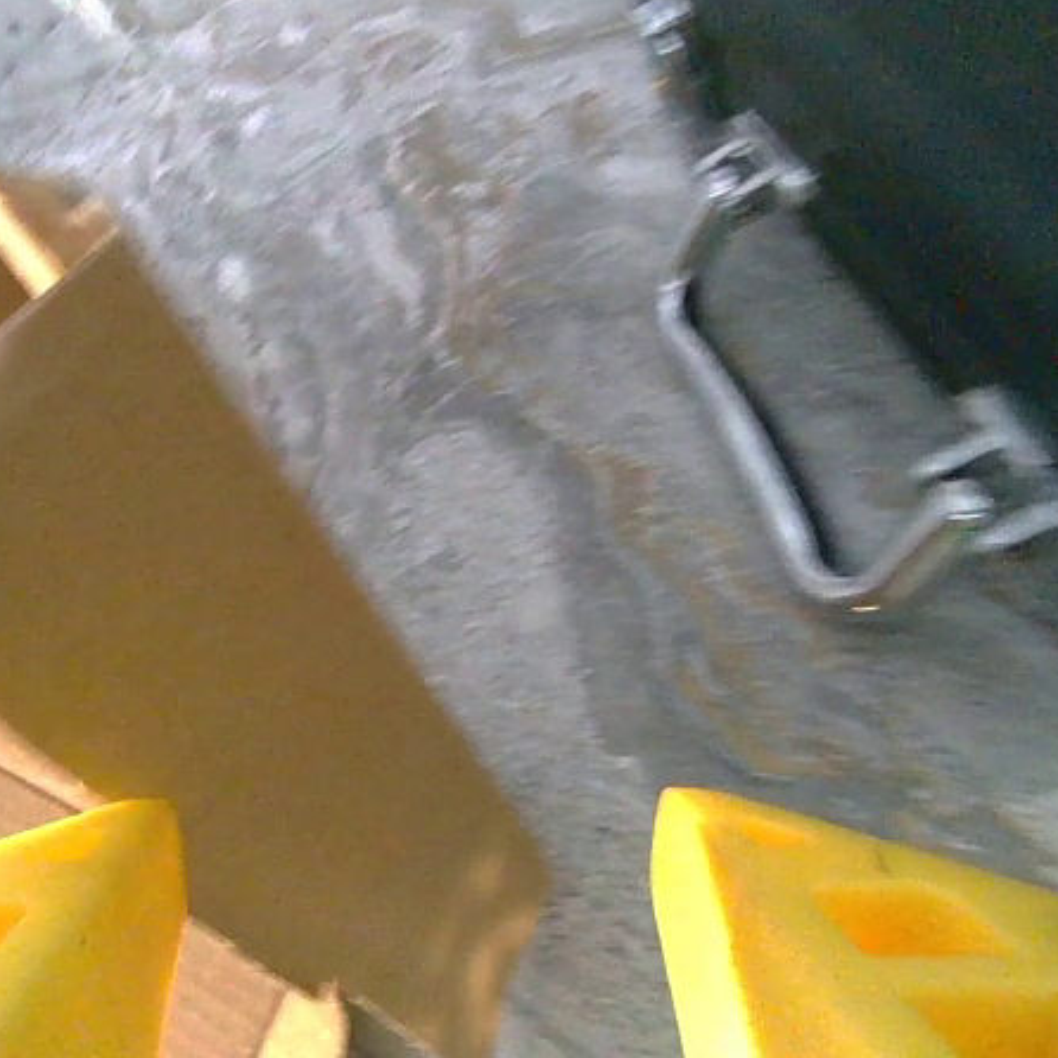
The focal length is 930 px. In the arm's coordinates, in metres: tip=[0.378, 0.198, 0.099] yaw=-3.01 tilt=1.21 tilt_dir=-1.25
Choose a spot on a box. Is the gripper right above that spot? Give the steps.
Box: at (22, 494)
Spot straight below the gripper: (652, 1004)
Offset right in the image ≈ -0.015 m
Offset up in the image ≈ 0.018 m
Image right, in the arm's axes = (cos(yaw), sin(yaw)) = (cos(-3.01), sin(-3.01)) = (-0.991, -0.131)
Image up, in the arm's axes = (-sin(yaw), cos(yaw)) = (0.131, -0.991)
Move = offset right * image right + offset up * image up = -0.015 * (-0.991, -0.131) + 0.018 * (0.131, -0.991) = (0.017, -0.016) m
New position = tip + move = (0.378, 0.198) + (0.017, -0.016) = (0.395, 0.182) m
Distance to move = sqrt(0.017^2 + (-0.016)^2) = 0.023 m
Lined up (within 0.02 m)? 0.023 >= 0.02, so no
